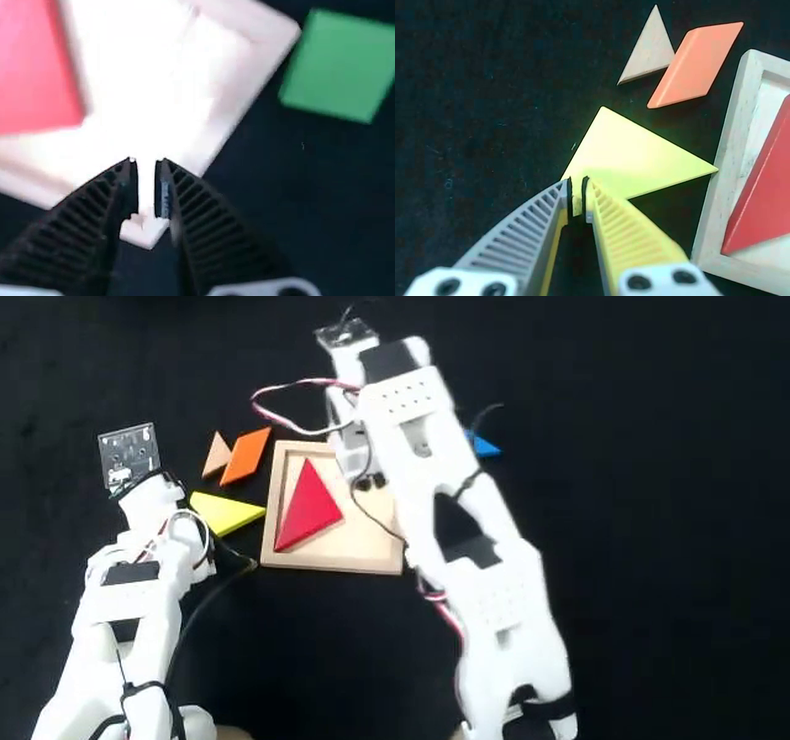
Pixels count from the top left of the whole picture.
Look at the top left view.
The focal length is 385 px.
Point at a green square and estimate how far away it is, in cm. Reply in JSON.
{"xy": [346, 65], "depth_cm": 14.1}
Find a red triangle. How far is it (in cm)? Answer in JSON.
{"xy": [15, 65], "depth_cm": 15.1}
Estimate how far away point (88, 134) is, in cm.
16.8
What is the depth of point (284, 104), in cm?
15.8
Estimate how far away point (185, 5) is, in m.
0.142
